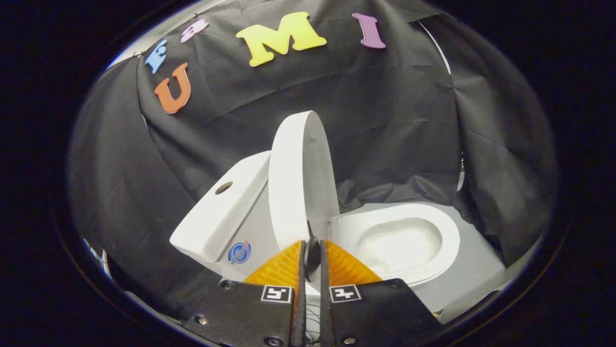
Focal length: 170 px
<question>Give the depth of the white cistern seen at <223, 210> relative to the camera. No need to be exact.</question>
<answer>24cm.</answer>
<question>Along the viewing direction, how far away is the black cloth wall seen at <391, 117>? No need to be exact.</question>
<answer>84cm.</answer>
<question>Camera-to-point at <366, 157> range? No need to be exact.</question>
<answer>101cm.</answer>
